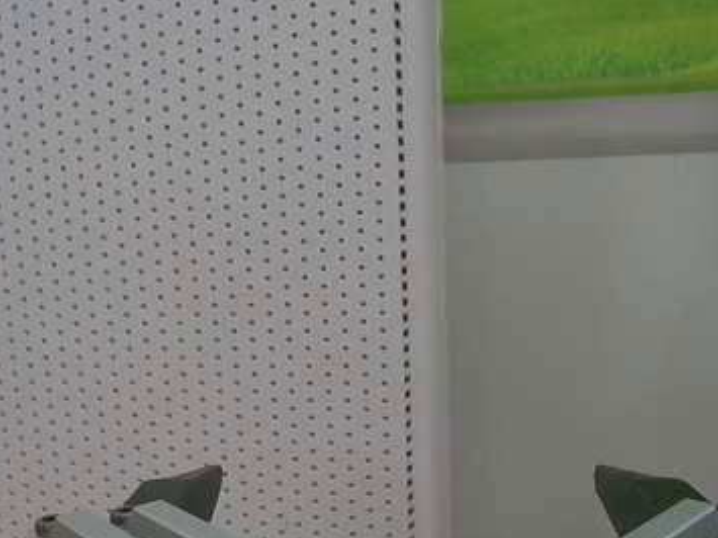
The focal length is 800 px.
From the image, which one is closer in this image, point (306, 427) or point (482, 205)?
point (306, 427)

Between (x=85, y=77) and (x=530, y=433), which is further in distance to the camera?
(x=530, y=433)

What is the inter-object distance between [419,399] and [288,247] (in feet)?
0.581

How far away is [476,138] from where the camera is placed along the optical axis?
116.8cm

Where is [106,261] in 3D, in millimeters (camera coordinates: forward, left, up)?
(726, 229, 6)

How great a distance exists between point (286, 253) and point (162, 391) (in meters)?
0.174

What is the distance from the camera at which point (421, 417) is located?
0.708 meters

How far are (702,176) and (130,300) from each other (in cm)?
81.3

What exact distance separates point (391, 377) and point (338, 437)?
0.243 ft

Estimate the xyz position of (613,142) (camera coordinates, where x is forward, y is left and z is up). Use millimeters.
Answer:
(1138, -362, 179)

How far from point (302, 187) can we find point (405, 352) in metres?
0.169

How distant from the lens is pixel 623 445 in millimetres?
1186

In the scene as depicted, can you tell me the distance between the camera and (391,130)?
0.675m

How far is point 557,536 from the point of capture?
3.994 ft

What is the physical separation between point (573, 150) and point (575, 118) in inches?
1.79

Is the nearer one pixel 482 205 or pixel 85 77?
pixel 85 77

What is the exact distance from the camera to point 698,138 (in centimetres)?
111.8

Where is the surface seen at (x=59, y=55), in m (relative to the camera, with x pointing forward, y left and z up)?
(0.710, 0.263, 0.187)

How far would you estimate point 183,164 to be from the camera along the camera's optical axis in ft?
2.311

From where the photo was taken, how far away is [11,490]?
77.0cm

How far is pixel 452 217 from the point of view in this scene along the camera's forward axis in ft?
3.891
